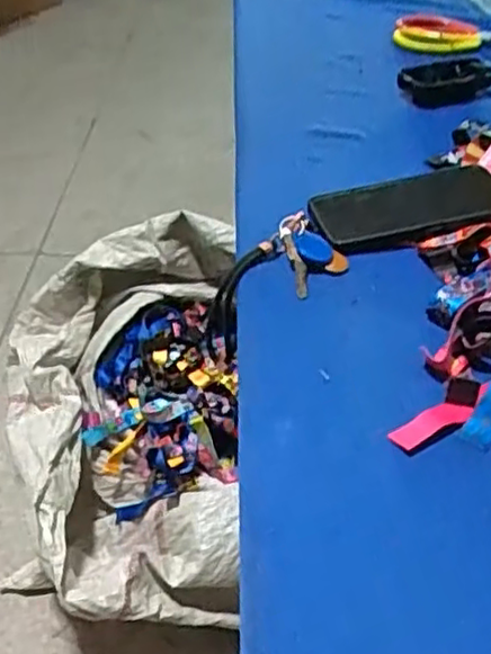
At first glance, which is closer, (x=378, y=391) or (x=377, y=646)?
(x=377, y=646)

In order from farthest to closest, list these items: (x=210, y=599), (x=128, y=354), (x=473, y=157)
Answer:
(x=128, y=354) → (x=210, y=599) → (x=473, y=157)

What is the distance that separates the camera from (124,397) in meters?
1.063

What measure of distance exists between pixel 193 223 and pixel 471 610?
0.814 m

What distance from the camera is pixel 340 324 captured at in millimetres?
538

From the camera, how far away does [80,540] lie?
1.030 m

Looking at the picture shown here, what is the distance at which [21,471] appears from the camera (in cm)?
107.2

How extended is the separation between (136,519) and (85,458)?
4.73 inches

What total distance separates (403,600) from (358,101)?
2.070 feet

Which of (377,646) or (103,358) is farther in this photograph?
(103,358)

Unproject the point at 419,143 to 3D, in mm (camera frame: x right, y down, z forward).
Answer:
(184, -194, 799)

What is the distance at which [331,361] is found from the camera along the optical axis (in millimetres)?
510

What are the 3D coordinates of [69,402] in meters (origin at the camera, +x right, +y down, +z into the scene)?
(-0.262, 0.113, 1.108)

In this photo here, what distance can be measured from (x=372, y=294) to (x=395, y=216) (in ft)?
0.428

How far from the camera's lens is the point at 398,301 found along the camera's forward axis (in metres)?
0.561

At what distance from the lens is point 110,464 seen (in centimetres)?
105.7

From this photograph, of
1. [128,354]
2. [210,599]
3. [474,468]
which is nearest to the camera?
[474,468]

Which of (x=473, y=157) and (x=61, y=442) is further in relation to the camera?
(x=61, y=442)

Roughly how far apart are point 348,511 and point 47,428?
0.764 m

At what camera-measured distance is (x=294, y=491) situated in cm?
43.2

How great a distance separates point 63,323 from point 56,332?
0.061ft

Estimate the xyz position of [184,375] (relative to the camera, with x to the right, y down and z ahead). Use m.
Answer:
(-0.088, 0.070, 1.074)

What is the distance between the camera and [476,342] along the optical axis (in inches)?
19.95
